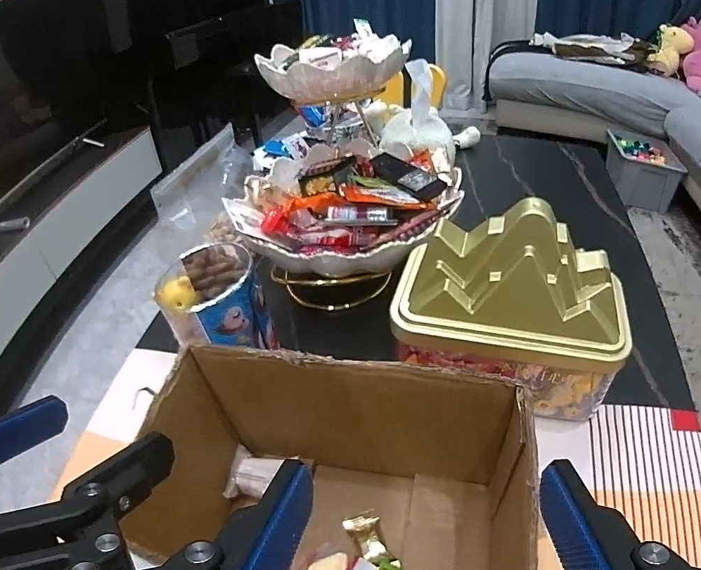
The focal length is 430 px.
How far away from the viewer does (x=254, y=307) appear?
38.4 centimetres

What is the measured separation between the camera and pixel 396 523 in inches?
12.12

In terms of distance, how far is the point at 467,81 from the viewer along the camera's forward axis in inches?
87.74

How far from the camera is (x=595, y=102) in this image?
141.6 centimetres

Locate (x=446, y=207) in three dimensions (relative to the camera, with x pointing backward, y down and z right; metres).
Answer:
(-0.464, -0.087, 0.102)

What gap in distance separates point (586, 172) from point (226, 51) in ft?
5.24

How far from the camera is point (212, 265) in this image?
416mm

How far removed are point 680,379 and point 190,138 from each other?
2.17 metres

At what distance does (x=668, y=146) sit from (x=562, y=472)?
6.005 feet

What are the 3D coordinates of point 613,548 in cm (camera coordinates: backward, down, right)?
(-6.7, 5.6, 5.5)

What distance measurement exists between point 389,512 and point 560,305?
0.22m

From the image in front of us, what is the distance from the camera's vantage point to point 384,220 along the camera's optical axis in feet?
1.47

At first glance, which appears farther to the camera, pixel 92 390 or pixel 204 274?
pixel 92 390

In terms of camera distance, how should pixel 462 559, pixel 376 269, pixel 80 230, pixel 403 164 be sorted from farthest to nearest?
pixel 80 230 → pixel 403 164 → pixel 376 269 → pixel 462 559

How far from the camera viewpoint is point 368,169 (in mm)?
554

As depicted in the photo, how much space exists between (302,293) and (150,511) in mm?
349

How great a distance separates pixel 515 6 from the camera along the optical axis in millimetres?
1935

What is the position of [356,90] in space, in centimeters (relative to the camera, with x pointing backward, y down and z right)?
(-47.8, -23.0, -0.1)

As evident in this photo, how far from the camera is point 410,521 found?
0.30m

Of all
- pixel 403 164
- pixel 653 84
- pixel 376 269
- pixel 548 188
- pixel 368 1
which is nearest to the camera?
pixel 376 269

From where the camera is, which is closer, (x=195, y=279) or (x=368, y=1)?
(x=195, y=279)

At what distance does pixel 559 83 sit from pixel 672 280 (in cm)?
89.9

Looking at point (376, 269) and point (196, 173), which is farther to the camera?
point (196, 173)
